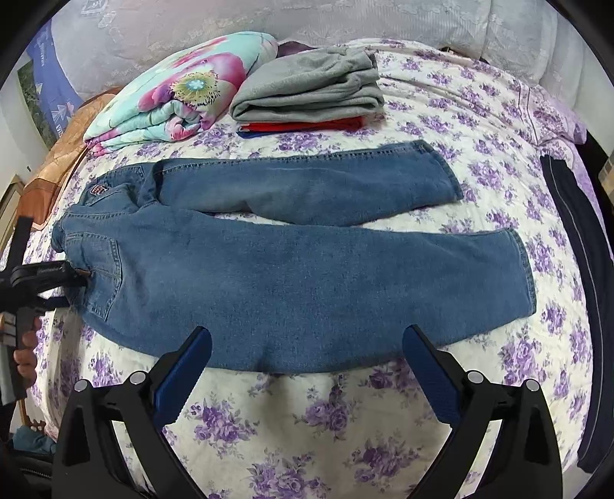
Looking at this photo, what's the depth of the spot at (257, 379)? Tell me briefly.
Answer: Looks like 18.6 centimeters.
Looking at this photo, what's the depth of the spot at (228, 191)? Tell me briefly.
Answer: Looks like 25.3 centimeters.
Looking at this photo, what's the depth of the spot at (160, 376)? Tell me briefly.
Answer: Looks like 6.5 centimeters.
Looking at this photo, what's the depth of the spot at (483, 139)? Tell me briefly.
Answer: Looks like 34.6 centimeters.
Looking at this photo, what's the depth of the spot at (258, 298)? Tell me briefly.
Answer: Looks like 20.7 centimeters.
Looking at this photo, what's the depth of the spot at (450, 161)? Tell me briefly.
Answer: Looks like 31.0 centimeters.
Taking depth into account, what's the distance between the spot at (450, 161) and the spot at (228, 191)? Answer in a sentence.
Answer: The distance is about 34.0 centimeters.
